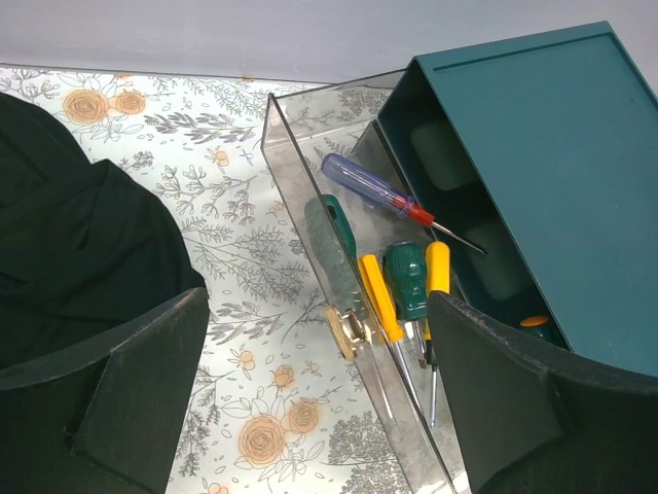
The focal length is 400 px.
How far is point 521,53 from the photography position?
13.12 inches

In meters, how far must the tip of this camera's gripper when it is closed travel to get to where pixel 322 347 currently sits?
0.245

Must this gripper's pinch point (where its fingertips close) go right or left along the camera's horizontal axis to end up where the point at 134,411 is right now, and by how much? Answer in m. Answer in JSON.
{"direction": "left", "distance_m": 0.042}

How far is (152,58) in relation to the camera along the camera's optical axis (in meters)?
0.418

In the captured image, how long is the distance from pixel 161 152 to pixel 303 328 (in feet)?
0.730

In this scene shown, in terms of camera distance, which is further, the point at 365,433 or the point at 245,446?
the point at 365,433

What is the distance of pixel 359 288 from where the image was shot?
0.813 ft

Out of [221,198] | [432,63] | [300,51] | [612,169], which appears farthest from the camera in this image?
[300,51]

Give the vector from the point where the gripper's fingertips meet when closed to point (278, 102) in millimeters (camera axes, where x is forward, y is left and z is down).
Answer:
(122, 28, -118)

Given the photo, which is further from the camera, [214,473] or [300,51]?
[300,51]

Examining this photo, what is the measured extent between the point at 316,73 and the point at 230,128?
130mm

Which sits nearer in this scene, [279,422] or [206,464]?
[206,464]

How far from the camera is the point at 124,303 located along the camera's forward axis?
1.052 ft

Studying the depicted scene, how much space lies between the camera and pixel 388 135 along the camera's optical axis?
1.208 feet

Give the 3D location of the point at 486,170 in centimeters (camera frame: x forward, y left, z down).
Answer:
(28.8, -11.9, -5.8)

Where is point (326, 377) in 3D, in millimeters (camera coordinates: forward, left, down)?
(376, -5, 118)

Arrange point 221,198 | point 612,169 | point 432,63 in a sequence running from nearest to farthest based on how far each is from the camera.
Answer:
point 432,63
point 612,169
point 221,198

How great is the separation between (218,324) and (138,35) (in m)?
0.292

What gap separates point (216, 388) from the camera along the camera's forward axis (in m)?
0.348

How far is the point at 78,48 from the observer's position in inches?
15.54

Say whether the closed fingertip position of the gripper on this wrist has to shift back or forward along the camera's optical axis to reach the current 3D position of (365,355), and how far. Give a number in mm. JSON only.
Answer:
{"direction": "forward", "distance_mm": 133}

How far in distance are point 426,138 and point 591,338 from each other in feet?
0.700

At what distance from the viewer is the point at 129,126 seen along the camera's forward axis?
15.66 inches

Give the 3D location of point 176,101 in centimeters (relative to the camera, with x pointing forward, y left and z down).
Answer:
(41.9, 15.1, -15.6)

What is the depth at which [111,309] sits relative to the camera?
1.031 feet

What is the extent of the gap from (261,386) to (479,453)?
281 mm

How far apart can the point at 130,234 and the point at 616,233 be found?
0.386 metres
